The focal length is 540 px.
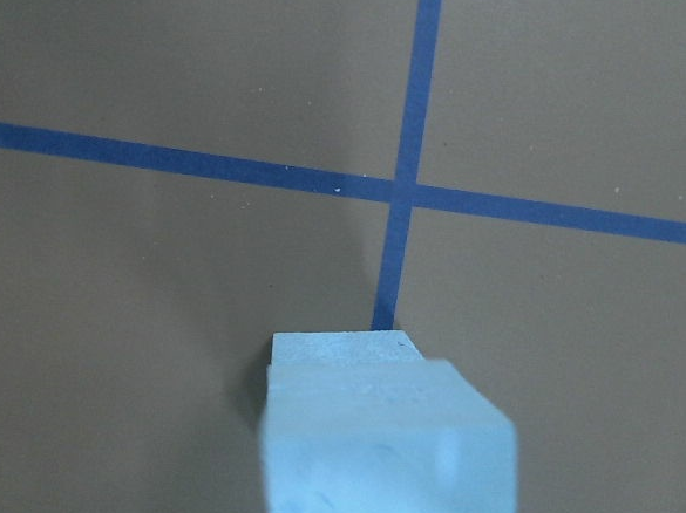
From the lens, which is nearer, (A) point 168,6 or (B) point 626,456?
(A) point 168,6

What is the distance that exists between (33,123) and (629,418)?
0.990 ft

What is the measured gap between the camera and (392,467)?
134mm

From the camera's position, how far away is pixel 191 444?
245 mm

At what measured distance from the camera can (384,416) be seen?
0.15m

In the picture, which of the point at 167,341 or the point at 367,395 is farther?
the point at 167,341

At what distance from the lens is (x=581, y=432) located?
26.8 centimetres

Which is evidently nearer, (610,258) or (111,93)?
(111,93)

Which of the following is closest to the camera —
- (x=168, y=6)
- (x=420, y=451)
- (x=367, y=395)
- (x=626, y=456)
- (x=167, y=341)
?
(x=420, y=451)

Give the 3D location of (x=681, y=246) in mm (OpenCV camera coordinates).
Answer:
(161, -5, 258)

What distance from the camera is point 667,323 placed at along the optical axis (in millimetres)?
264

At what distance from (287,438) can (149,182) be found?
0.14 meters

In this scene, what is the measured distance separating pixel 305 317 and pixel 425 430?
11.1 centimetres

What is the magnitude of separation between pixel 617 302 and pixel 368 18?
17.3cm

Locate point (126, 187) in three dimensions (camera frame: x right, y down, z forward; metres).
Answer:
(-0.089, -0.028, 0.224)

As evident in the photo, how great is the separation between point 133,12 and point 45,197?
0.270 feet

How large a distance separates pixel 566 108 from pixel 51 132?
8.56 inches

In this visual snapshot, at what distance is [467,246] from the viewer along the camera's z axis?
0.805ft

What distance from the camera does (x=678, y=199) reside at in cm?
25.4

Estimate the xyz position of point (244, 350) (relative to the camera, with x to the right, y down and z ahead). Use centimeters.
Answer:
(-4.4, 4.2, 24.1)

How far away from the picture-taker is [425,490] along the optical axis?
0.14 m

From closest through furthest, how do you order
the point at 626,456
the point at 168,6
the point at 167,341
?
1. the point at 168,6
2. the point at 167,341
3. the point at 626,456

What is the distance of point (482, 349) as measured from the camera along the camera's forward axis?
25.5 cm
